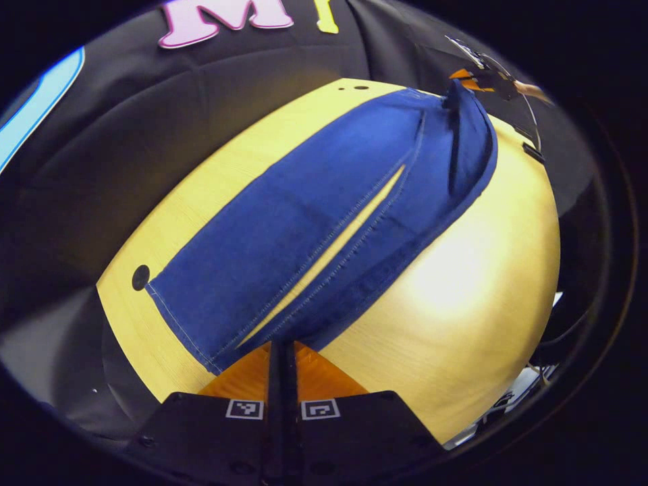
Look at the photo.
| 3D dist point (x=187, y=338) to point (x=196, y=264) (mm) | 86 |
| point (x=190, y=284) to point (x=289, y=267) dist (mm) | 102 |
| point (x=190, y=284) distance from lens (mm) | 178 |
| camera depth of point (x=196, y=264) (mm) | 185 |
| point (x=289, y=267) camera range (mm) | 178 |
